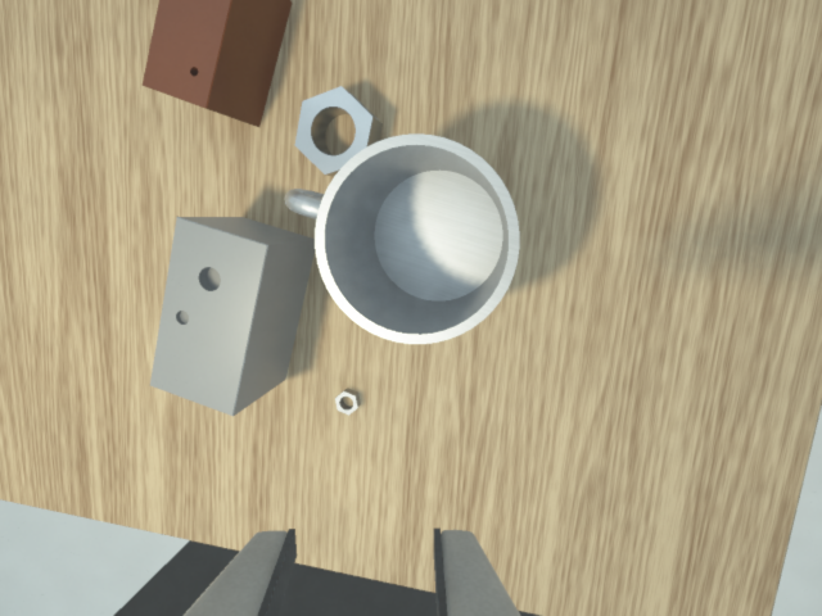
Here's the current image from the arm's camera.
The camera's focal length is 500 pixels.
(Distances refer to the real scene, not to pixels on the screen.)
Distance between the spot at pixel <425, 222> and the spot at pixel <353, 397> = 110 mm
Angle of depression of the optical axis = 74°
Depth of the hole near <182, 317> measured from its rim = 3 mm
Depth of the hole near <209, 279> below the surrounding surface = 7 mm
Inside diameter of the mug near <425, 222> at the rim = 78 mm
